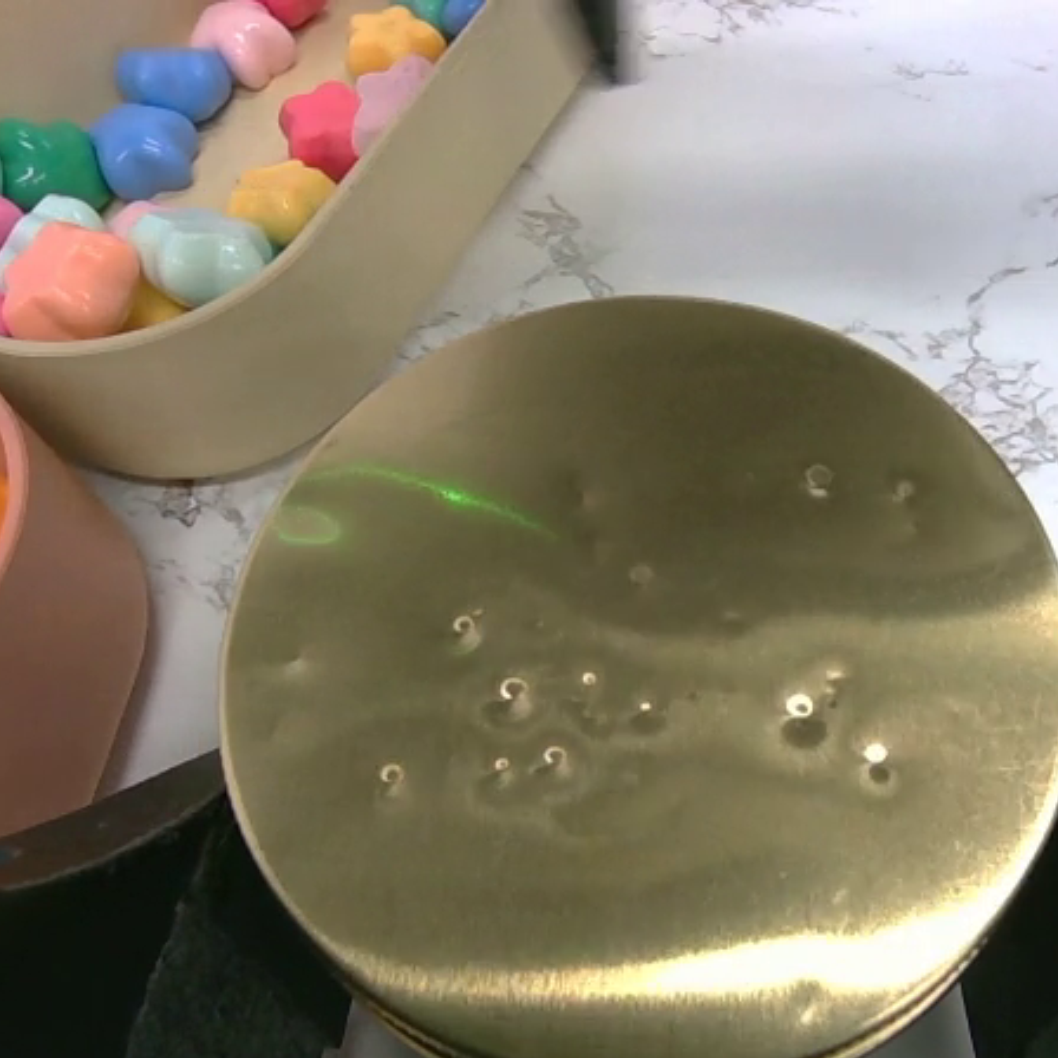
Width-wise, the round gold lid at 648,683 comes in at 77 millimetres.
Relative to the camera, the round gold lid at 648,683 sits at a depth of 83 millimetres.
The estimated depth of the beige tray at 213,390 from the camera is 152 millimetres.
